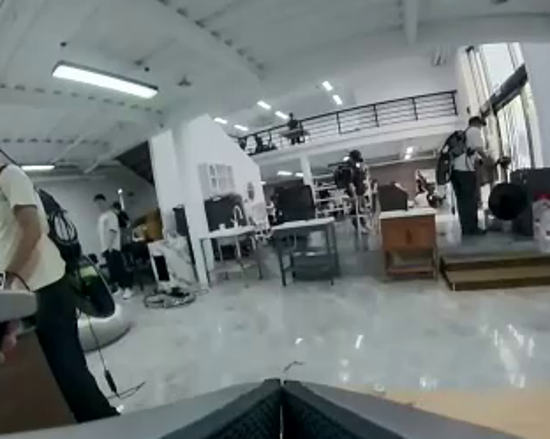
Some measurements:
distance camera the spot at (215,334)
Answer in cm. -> The camera is 224.2 centimetres from the spot at (215,334).
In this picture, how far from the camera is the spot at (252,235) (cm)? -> About 408.5 centimetres.
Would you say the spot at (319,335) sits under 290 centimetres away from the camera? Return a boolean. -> True
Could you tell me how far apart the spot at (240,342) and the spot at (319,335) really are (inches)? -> Close to 25.6 inches.
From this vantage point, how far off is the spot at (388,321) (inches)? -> Somewhere near 77.1 inches.
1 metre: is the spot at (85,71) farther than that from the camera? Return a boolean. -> True
